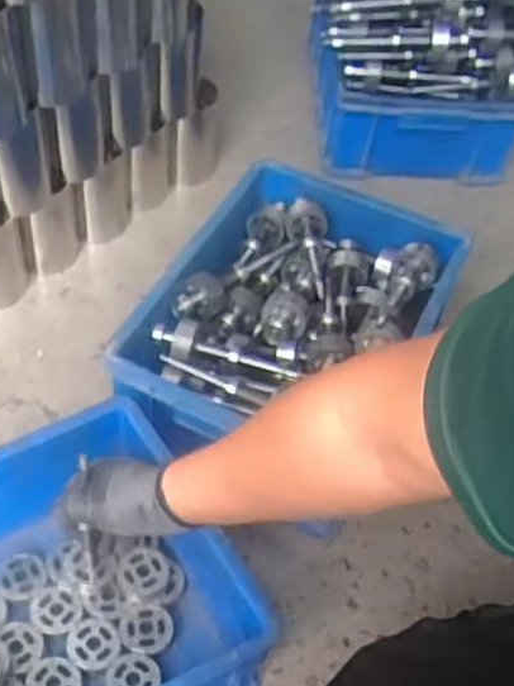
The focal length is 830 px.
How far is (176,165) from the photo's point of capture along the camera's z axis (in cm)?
121.7

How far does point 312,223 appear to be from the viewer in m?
1.056

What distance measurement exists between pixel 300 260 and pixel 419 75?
0.342 m

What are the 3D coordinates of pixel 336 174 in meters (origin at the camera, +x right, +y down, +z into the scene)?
(0.118, -0.253, 1.298)

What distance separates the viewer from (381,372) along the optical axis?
471 mm

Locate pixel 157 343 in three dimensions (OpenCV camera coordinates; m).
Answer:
(-0.112, 0.002, 0.930)

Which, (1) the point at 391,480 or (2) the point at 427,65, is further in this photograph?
(2) the point at 427,65

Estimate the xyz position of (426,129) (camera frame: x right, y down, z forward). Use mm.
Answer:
(240, -301, 1236)

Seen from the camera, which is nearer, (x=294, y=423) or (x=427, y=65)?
(x=294, y=423)

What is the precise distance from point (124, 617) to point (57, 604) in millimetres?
69

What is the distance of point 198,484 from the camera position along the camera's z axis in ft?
2.065

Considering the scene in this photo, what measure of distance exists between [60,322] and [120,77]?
30.7 cm

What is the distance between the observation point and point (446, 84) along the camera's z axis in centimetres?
119.0

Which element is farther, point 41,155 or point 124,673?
point 41,155

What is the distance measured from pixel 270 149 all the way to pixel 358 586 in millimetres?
744

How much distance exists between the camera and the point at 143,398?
85.0cm

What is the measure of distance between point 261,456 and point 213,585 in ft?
0.980

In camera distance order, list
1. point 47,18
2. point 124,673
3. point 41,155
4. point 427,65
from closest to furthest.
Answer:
point 124,673
point 47,18
point 41,155
point 427,65

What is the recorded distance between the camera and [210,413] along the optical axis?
85.8cm

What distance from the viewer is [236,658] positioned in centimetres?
66.8

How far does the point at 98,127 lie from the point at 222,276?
0.259m

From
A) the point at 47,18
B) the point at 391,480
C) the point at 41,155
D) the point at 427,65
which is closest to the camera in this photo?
the point at 391,480

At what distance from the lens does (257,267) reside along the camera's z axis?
1.008 m
